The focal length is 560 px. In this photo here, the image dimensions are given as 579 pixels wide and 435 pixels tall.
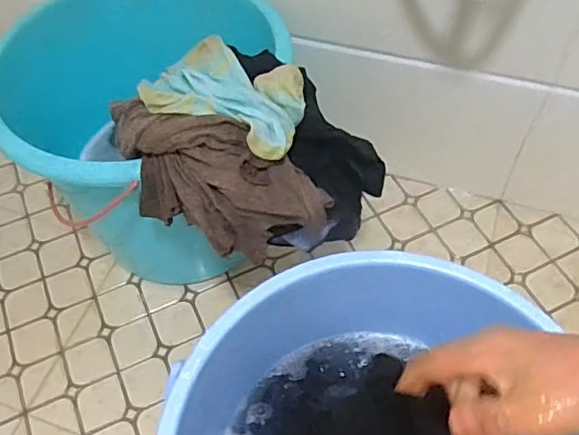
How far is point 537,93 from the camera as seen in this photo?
0.808 metres

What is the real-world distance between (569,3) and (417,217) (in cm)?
41.4

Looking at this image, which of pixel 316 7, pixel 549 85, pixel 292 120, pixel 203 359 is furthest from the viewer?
pixel 316 7

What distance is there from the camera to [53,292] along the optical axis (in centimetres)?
93.2

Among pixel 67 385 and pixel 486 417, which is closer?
pixel 486 417

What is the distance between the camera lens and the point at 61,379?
0.858 meters

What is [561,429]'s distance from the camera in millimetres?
280

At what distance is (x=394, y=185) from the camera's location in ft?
3.352

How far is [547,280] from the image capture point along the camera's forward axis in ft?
3.002

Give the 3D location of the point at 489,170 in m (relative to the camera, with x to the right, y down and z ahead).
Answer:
(0.340, -0.080, 0.960)

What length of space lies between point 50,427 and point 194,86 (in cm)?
55.4

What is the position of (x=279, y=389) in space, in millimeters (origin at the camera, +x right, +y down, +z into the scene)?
(-11, 189, 618)

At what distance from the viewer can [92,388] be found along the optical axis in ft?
2.749

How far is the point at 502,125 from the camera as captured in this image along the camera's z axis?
893 mm

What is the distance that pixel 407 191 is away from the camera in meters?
1.021

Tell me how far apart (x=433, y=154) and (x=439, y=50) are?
24.0 centimetres

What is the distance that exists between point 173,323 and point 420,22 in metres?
0.582

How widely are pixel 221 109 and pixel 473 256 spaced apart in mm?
562

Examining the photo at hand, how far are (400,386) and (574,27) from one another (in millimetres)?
587

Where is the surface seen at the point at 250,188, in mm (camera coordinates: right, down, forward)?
(-38, -29, 555)

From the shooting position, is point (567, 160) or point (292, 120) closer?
point (292, 120)

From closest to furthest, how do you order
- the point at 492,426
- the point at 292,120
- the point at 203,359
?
the point at 492,426 < the point at 203,359 < the point at 292,120

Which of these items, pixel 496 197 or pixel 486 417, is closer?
pixel 486 417
